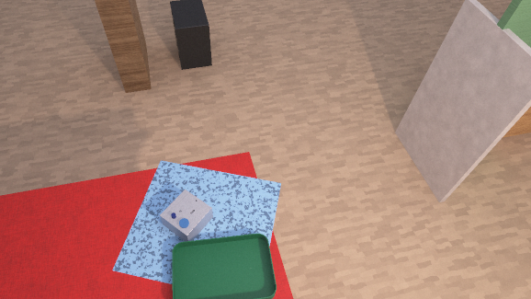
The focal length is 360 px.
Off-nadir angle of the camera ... 38°
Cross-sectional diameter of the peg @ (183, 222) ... 0.03 m
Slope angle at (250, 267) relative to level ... 0°
